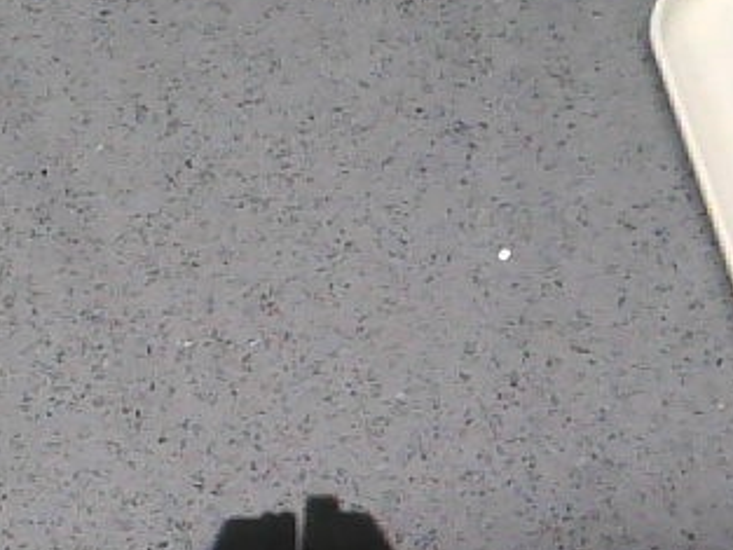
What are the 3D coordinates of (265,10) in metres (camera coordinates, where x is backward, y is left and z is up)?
(-0.463, 0.040, 0.106)

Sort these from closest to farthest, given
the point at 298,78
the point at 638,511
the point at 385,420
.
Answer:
the point at 638,511
the point at 385,420
the point at 298,78

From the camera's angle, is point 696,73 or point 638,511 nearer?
point 638,511

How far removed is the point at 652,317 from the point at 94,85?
0.757ft

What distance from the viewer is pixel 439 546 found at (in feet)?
1.144

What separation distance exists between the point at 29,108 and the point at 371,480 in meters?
0.208

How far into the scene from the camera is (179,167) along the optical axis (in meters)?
0.429

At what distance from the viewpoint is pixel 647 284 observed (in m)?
0.386

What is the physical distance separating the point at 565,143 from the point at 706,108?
4.9 centimetres

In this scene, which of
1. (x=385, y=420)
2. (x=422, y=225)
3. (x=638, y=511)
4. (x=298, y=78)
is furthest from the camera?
(x=298, y=78)

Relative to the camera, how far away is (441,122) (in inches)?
16.81

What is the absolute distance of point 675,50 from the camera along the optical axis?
42.4 centimetres

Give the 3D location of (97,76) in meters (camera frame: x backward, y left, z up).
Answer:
(-0.455, 0.107, 0.079)

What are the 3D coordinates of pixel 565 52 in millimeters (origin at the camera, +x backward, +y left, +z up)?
(-437, -73, 82)

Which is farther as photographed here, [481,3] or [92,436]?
[481,3]

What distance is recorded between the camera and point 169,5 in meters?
0.469

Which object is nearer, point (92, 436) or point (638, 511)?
point (638, 511)

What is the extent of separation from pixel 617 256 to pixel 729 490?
8.6 centimetres

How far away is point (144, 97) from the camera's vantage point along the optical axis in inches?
17.61

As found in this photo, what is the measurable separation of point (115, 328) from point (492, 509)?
14.4cm

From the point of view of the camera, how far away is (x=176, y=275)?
406 millimetres

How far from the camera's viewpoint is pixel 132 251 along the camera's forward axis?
412mm

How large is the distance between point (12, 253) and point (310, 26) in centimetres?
14.6
